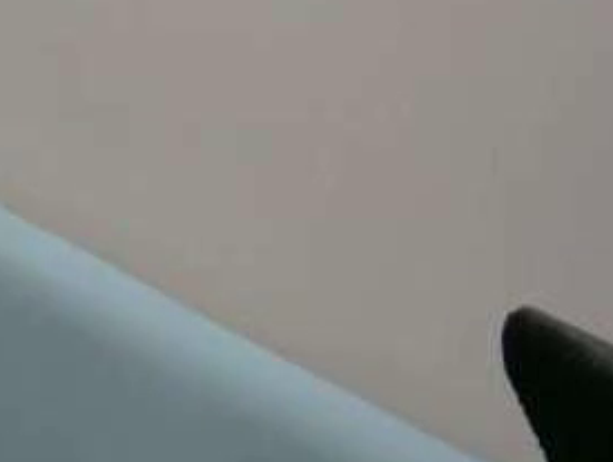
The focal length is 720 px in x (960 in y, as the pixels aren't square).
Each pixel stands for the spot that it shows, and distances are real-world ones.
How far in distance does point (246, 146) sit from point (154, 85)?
69 millimetres

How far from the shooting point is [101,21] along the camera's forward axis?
477 mm

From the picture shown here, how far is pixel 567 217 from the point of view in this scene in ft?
1.39

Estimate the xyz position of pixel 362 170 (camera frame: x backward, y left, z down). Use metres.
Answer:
(-0.443, -0.030, -0.025)

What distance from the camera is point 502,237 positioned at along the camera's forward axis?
0.43 m

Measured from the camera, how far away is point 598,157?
423mm

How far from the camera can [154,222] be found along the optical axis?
46.2 centimetres

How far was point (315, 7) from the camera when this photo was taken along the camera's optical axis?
454 millimetres

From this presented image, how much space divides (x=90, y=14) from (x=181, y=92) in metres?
0.08

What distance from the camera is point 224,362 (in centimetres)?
34.1

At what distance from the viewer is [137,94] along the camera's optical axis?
0.47 m

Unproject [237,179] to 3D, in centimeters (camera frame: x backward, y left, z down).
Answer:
(-45.5, 4.4, -2.4)

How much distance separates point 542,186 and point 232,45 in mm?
189

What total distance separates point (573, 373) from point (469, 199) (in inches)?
12.88

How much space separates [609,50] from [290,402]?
0.747ft

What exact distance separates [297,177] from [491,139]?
108 millimetres

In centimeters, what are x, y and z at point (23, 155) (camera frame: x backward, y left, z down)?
(-47.8, 19.6, -4.1)

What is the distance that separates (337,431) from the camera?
1.085ft
